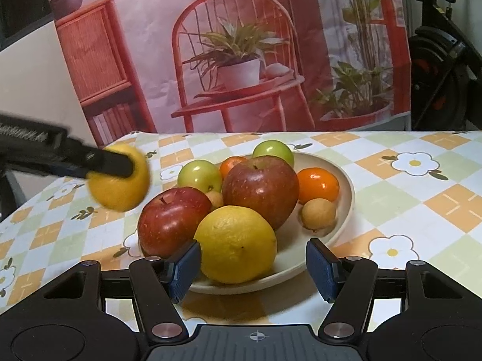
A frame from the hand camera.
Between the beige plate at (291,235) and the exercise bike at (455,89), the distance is 110 centimetres.
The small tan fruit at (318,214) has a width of 3 centimetres.
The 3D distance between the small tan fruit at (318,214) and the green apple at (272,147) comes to 10 centimetres.
